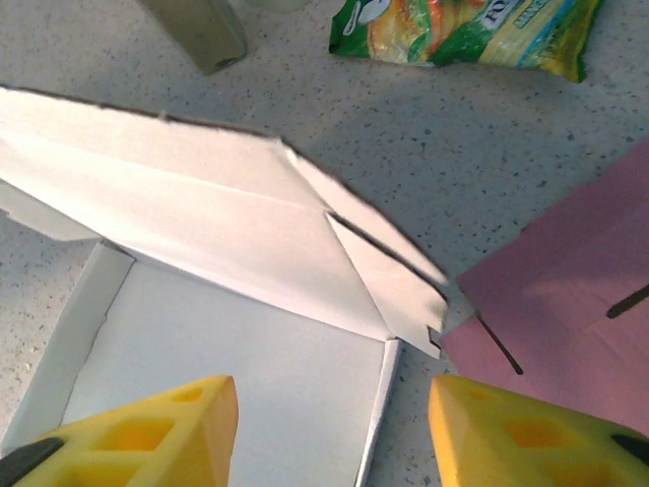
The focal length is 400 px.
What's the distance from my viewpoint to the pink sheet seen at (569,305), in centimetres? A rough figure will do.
18
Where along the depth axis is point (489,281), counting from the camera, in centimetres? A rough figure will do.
20
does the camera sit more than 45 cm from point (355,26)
no
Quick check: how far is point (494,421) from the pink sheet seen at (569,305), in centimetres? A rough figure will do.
14
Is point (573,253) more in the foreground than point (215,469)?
no
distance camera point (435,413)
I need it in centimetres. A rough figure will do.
9
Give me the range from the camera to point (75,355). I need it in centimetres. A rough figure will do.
25
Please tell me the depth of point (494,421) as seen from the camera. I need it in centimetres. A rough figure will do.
7
